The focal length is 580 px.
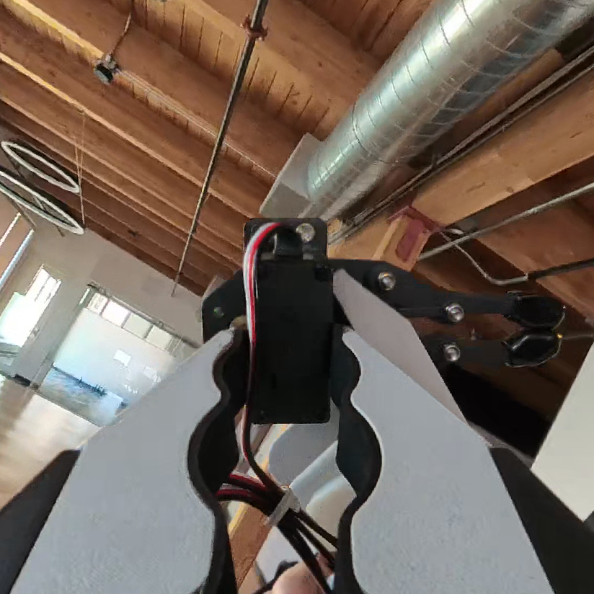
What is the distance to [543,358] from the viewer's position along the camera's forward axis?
0.658 ft

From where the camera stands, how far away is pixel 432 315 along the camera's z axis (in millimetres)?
177

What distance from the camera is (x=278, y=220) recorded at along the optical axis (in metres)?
0.15

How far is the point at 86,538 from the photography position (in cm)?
7.4

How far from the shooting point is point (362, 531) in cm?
7.5

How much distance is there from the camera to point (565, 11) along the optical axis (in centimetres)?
160.3

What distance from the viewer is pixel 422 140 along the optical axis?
245.1cm
